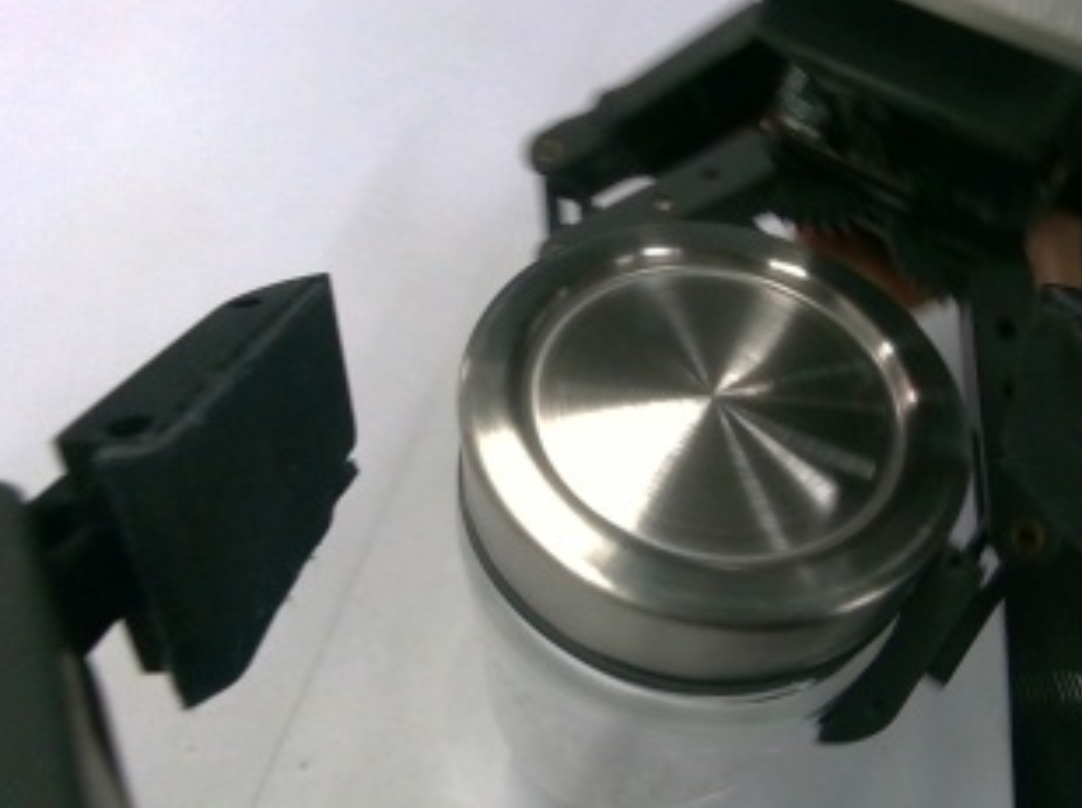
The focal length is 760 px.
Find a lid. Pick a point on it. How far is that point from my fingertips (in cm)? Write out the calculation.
Where the fingertips would meet: pixel (667, 355), depth: about 10.8 cm
Lid: pixel (712, 480), depth: about 10.3 cm
Forward = object depth - fingertip depth = 10.3 - 10.8 = -0.5 cm
Right of the fingertips: about 0.6 cm
Down from the fingertips: about 1.7 cm
Total distance = sqrt(forward^2 + right^2 + down^2) = sqrt((-0.5)^2 + 0.6^2 + 1.7^2) = 1.9 cm
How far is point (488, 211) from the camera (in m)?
0.32
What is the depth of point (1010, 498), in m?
0.13
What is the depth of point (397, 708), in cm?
21.0
